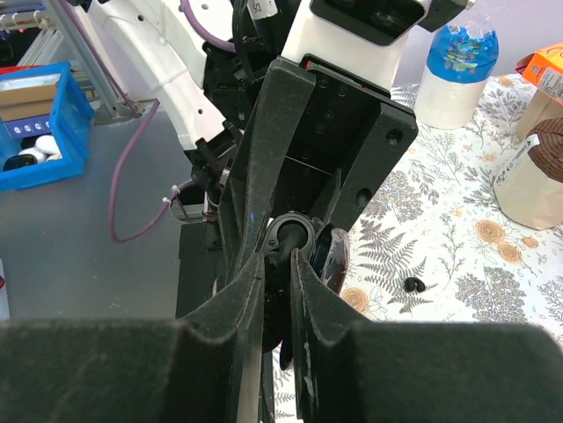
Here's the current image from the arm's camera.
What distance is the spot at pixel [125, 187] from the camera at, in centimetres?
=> 62.9 cm
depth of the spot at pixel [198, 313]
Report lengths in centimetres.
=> 8.2 cm
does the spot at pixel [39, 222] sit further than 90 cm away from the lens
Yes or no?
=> no
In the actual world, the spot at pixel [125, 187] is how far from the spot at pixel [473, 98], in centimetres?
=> 63.9 cm
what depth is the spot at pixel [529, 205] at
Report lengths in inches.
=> 19.1 in
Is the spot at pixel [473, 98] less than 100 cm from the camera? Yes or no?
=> yes
